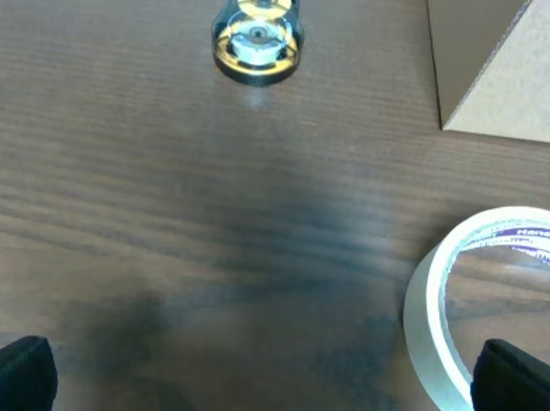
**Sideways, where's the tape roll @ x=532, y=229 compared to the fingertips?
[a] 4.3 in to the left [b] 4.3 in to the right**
[b]

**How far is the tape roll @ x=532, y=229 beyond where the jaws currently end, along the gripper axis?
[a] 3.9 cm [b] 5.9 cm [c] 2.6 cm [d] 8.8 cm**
[d]

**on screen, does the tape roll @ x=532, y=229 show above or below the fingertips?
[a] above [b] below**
[a]

